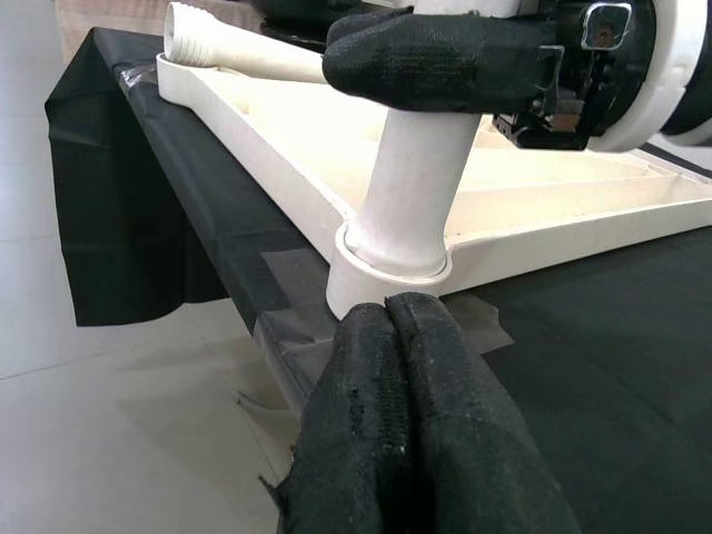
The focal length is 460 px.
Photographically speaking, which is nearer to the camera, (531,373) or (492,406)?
(492,406)

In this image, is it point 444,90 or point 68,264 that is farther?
point 68,264

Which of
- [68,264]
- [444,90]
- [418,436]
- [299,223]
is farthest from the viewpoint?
[68,264]

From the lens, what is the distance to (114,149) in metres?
0.693

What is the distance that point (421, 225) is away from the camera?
0.592ft

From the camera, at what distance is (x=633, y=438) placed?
200 millimetres

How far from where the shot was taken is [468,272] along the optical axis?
0.238m

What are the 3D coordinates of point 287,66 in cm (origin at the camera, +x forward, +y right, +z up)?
(44.5, -7.3, 20.1)

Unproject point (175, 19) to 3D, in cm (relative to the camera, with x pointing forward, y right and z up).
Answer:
(38.5, -16.0, 21.5)

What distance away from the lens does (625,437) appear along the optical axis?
19.9 centimetres

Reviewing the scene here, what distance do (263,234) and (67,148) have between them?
1.932 feet

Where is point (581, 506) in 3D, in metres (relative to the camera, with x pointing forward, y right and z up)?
(0.167, 0.081, -0.087)

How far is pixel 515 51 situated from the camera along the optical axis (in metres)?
0.129

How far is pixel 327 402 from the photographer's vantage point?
0.067 metres

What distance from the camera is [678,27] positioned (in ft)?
0.416

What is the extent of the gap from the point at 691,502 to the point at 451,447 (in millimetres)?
183

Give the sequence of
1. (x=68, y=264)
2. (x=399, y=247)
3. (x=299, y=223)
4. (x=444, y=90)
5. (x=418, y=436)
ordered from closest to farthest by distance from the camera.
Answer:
(x=418, y=436), (x=444, y=90), (x=399, y=247), (x=299, y=223), (x=68, y=264)

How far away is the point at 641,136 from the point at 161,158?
32.2cm

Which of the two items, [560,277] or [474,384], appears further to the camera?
[560,277]

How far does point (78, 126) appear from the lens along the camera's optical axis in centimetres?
66.6

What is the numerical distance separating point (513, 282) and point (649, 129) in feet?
0.485

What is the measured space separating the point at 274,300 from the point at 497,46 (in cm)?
14.7

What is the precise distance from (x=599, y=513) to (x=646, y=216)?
241 mm
